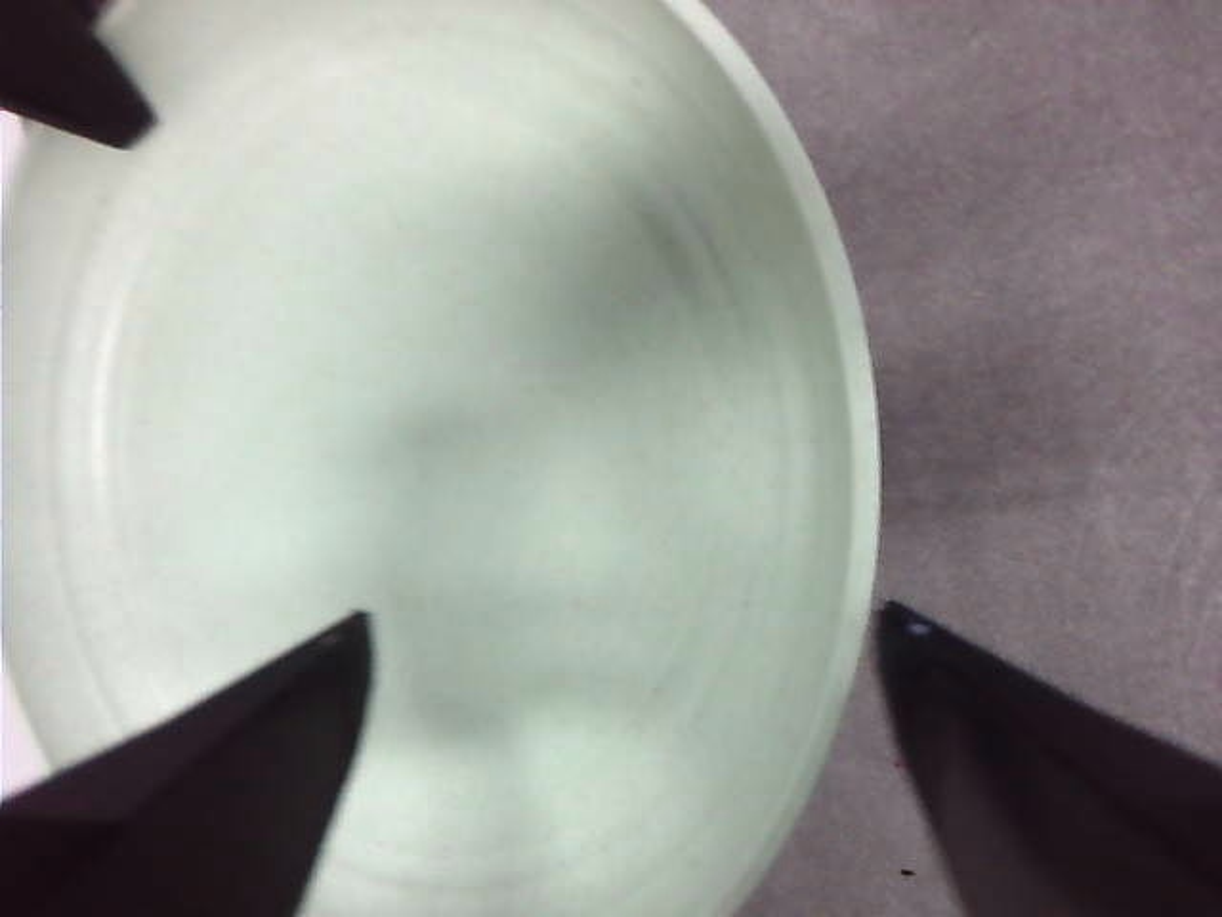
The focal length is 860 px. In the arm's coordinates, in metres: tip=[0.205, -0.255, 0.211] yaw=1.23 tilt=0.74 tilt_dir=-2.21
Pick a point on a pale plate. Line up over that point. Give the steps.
Pale plate: pixel (451, 329)
Going straight down, the gripper lands at: (760, 579)
Gap right in the image: about -0.070 m
Gap up in the image: about 0.046 m
Image right, in the arm's axes = (cos(yaw), sin(yaw)) = (cos(1.23), sin(1.23)) = (0.334, 0.942)
Image up, in the arm's axes = (-sin(yaw), cos(yaw)) = (-0.942, 0.334)
Move = gap right * image right + gap up * image up = -0.070 * (0.334, 0.942) + 0.046 * (-0.942, 0.334) = (-0.067, -0.051) m
Goal = tip + move = (0.205, -0.255) + (-0.067, -0.051) = (0.138, -0.306) m
Length of the move = sqrt((-0.067)^2 + (-0.051)^2) = 0.084 m
Lined up to begin with (within 0.02 m)? 0.084 >= 0.02, so no
